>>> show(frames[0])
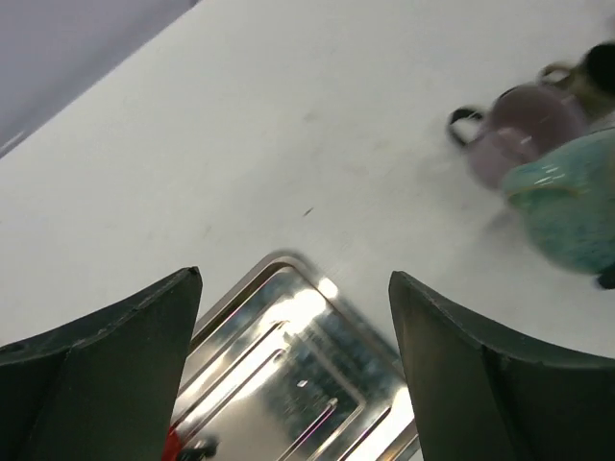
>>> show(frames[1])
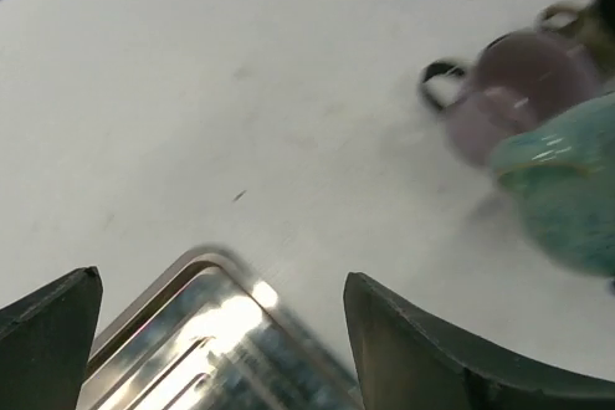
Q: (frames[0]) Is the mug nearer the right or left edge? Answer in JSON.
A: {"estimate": "right"}
